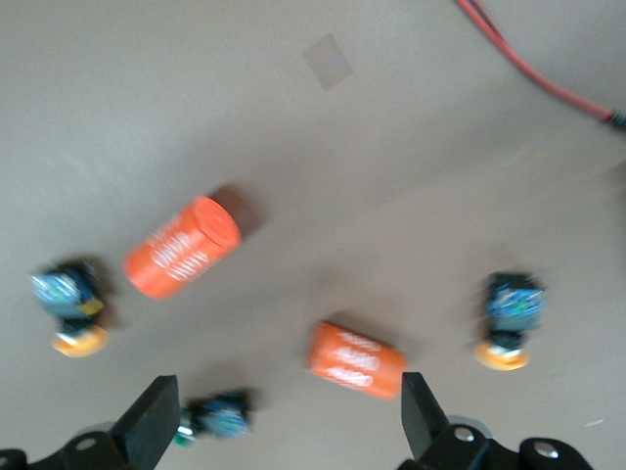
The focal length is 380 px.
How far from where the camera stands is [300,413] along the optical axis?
0.405m

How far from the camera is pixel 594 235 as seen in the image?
0.996 ft

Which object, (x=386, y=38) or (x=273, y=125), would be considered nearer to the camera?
(x=386, y=38)

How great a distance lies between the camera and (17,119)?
285mm

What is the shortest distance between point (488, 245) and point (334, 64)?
0.188 meters

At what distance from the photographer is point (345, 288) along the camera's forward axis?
0.337 meters

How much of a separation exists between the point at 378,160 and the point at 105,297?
279mm

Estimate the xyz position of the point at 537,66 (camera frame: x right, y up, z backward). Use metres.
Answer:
(0.149, 0.117, -0.254)

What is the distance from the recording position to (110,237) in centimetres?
32.6

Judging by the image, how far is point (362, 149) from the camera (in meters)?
0.283

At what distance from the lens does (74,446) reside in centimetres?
10.2

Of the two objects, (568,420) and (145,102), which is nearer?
(145,102)

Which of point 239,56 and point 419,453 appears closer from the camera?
point 419,453

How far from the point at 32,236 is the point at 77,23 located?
7.20 inches

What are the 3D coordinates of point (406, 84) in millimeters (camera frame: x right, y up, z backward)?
(63, 107, -262)

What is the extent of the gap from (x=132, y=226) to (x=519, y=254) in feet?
1.072

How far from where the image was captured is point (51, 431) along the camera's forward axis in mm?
434
